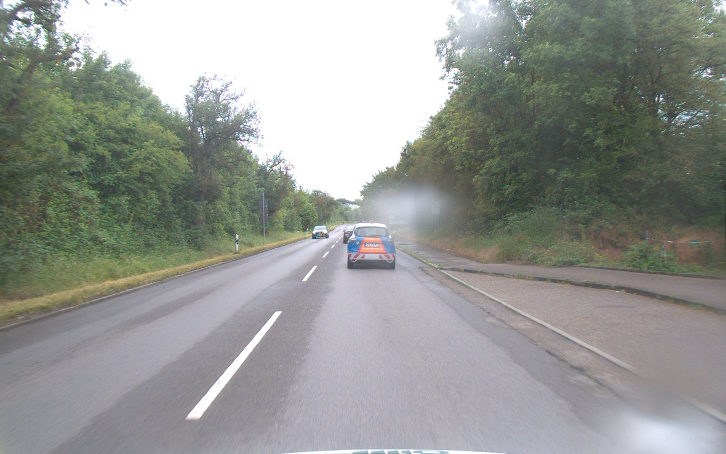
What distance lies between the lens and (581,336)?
28.4ft

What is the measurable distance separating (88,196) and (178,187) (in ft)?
36.8

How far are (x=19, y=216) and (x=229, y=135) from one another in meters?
18.6

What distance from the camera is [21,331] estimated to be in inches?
384

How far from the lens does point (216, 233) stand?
42.8 m

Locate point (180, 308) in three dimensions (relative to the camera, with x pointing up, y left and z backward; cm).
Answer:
(-155, 360, -1164)

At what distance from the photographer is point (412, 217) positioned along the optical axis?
197 feet

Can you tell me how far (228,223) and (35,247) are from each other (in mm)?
28797

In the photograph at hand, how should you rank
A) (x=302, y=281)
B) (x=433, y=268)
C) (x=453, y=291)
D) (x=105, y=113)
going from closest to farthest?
(x=453, y=291) < (x=302, y=281) < (x=433, y=268) < (x=105, y=113)

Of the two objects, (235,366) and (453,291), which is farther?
(453,291)

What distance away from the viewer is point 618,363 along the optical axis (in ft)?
23.2

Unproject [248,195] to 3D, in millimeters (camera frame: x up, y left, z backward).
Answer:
(2583, 11474, -58235)

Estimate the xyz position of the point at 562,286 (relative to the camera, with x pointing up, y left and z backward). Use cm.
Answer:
(-146, -472, -1485)

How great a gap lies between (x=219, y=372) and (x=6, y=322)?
18.5ft

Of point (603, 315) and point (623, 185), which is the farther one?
point (623, 185)

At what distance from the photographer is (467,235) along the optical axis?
35.0 metres

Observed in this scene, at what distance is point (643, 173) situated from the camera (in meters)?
21.9

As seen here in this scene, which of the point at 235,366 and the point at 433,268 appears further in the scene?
the point at 433,268

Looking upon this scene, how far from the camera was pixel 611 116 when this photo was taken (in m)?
21.7

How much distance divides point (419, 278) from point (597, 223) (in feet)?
26.1

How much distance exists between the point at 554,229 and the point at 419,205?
37064 mm

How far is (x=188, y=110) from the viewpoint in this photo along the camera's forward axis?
115ft

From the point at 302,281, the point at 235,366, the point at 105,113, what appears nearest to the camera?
the point at 235,366
